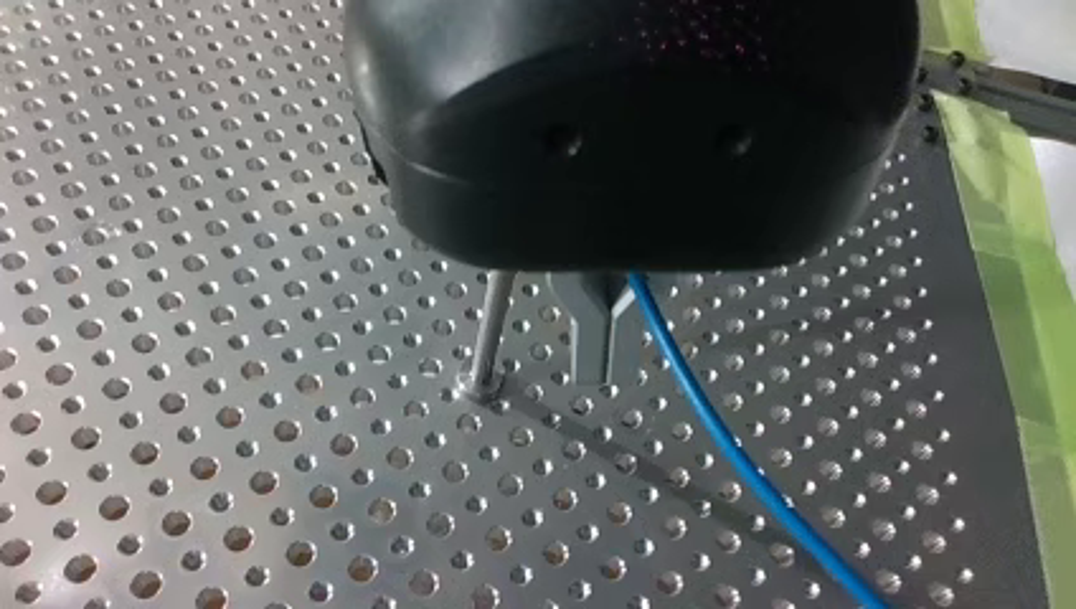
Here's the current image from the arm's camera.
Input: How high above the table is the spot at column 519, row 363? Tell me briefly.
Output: Measured up from the table, the spot at column 519, row 363 is at 0mm.
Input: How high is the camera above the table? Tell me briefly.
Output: The camera is 252mm above the table.
